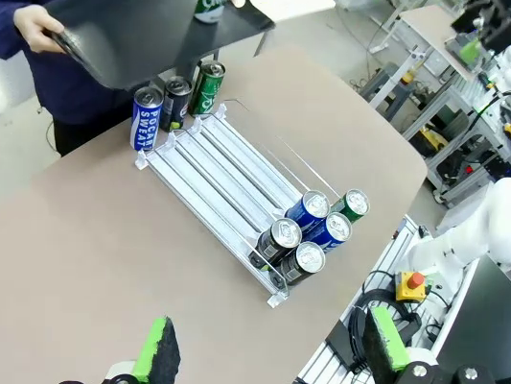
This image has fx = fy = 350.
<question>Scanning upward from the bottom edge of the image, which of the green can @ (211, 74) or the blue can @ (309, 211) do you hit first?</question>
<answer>the blue can</answer>
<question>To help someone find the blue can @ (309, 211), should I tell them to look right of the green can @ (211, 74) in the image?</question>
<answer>yes</answer>
